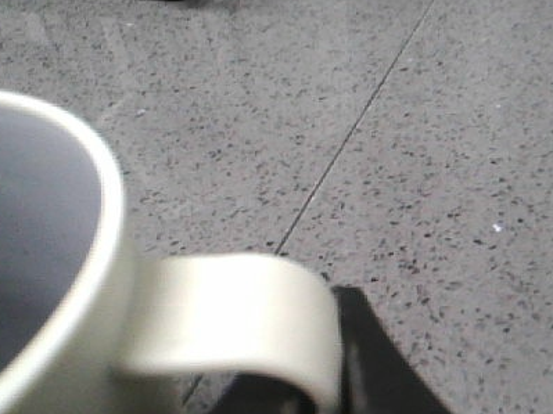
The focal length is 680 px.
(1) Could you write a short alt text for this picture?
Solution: A pale cup with a curved handle is seen up close above a speckled grey surface.
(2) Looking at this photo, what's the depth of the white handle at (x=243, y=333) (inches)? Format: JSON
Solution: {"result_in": 3.3}
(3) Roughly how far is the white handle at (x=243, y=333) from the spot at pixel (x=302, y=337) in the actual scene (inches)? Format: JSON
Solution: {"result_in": 0.3}
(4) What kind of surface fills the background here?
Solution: A speckled grey, stone-like surface
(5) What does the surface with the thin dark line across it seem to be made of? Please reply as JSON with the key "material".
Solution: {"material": "stone or terrazzo"}
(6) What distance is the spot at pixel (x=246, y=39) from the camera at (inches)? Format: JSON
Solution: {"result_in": 13.5}
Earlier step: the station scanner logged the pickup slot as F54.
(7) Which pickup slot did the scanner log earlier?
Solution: Slot F54
